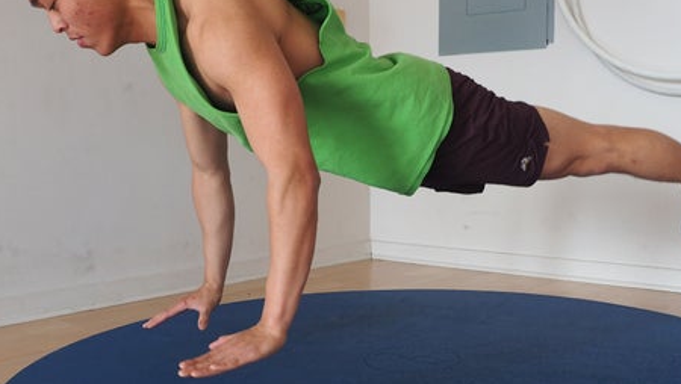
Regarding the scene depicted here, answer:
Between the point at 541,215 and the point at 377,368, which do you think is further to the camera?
the point at 541,215

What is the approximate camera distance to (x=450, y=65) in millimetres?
3837

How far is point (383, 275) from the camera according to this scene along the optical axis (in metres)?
3.59

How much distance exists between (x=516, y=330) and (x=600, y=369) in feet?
1.41

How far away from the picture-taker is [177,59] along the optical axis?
1678 mm

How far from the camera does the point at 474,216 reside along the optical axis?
3751 millimetres

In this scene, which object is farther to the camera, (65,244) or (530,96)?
(530,96)

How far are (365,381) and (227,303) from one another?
112 cm

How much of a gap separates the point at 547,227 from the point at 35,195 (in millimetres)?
2001

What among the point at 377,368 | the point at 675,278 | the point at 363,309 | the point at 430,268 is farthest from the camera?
the point at 430,268

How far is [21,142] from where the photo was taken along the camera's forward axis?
2.88 m

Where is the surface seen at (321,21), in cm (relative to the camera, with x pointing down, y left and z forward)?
(-38, 4, 189)

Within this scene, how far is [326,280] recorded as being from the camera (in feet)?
11.4

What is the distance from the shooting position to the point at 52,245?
296 cm

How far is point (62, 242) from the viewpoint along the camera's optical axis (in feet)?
9.80

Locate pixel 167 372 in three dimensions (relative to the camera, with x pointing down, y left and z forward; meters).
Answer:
(0.43, 0.40, 1.99)

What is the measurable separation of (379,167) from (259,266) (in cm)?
174

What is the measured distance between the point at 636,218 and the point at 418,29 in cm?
140

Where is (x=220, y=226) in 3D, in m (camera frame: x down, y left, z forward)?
(0.09, 0.30, 2.13)

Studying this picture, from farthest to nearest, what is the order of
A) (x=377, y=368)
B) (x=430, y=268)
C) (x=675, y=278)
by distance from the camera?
1. (x=430, y=268)
2. (x=675, y=278)
3. (x=377, y=368)

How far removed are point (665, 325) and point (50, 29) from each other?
2230 mm

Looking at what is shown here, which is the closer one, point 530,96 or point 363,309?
point 363,309

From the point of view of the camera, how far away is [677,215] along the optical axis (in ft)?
10.2
